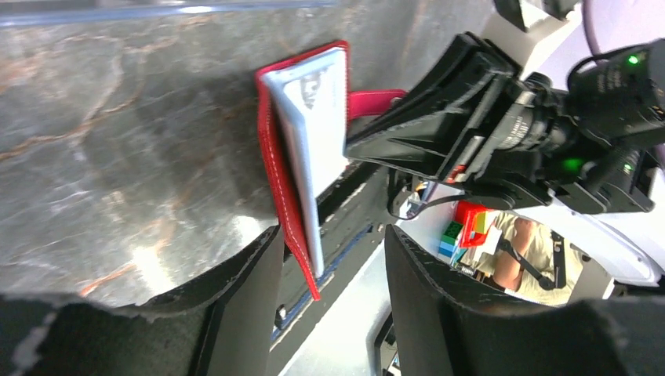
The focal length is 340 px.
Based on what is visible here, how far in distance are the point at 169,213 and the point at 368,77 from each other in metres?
0.192

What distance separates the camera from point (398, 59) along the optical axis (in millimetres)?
319

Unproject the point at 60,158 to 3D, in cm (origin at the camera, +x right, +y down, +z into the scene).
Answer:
(-9.8, -1.1, 11.9)

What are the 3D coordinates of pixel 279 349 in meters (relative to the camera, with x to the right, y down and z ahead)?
(-0.050, 0.137, 0.288)

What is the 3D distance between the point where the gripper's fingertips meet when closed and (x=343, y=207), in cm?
16.6

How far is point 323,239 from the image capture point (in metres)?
0.303

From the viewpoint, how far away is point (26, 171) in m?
0.112

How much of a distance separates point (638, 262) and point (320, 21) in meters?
0.444

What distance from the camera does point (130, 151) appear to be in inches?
5.48

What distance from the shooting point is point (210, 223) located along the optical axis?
187 mm

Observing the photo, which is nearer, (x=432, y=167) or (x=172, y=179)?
(x=172, y=179)

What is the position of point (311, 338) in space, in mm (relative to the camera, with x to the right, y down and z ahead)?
(-27, 151, 343)

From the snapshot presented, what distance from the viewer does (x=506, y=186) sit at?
1.217 feet

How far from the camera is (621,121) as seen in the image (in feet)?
0.775

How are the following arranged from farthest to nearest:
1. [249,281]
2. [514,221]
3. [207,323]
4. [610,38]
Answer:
[514,221] → [610,38] → [249,281] → [207,323]

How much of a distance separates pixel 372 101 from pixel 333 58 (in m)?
0.069

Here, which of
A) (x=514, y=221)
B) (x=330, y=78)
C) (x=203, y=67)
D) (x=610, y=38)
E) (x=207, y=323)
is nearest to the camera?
(x=207, y=323)

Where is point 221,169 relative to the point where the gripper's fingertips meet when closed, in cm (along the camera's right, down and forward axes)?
(-6.0, -2.9, 3.3)

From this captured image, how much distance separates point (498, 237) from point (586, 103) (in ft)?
3.981

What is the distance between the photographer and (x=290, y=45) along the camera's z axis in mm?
196

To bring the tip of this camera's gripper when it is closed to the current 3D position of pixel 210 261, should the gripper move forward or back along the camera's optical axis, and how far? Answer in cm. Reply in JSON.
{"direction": "forward", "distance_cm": 4.7}

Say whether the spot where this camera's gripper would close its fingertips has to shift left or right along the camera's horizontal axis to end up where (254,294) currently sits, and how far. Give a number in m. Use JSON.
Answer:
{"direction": "left", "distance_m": 0.021}

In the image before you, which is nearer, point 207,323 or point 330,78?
point 207,323

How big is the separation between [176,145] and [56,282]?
7.1 cm

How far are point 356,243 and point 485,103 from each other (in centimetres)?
18.9

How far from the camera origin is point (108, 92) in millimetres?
125
